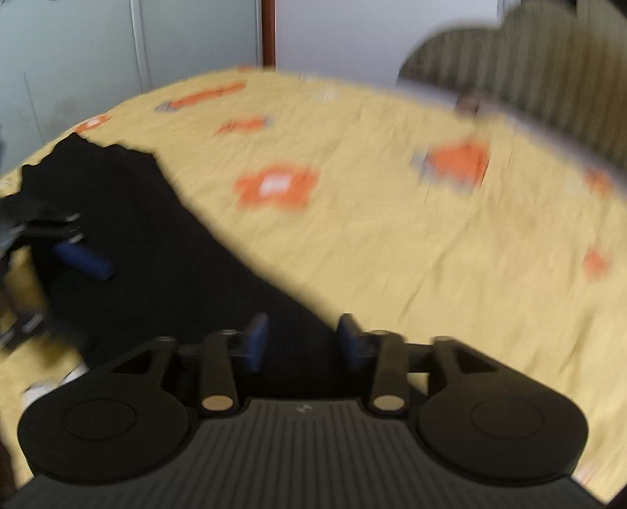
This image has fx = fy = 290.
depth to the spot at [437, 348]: 84 millimetres.
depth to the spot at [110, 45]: 642 millimetres.
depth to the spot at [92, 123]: 523 millimetres.
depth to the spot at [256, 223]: 265 millimetres.
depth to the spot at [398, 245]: 245 millimetres.
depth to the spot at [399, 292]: 212 millimetres.
